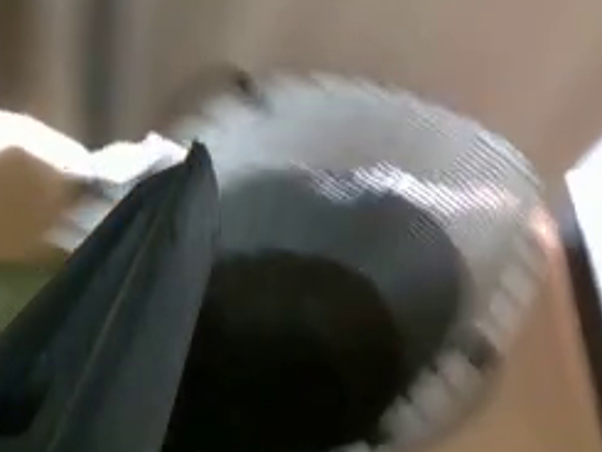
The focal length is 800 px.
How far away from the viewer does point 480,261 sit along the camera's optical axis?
843 millimetres

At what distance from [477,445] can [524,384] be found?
12.5 centimetres

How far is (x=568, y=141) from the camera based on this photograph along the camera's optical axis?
3.948 ft

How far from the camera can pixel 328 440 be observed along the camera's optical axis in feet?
3.30

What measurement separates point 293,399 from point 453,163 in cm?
37.9

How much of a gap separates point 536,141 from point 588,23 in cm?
24.8

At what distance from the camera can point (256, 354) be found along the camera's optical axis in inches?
41.16

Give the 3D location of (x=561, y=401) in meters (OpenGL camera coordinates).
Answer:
(0.388, -0.263, -1.144)

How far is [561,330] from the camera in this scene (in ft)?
3.94

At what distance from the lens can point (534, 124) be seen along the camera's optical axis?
1.21 meters

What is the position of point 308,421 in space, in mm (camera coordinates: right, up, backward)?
(14, -246, -1021)

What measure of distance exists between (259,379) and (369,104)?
399mm

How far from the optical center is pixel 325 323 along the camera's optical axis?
1056mm

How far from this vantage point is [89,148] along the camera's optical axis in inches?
44.75

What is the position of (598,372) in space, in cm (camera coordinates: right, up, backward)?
(44.1, -21.9, -113.1)

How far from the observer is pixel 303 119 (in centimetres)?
82.5

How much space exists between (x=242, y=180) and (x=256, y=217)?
3.06 inches
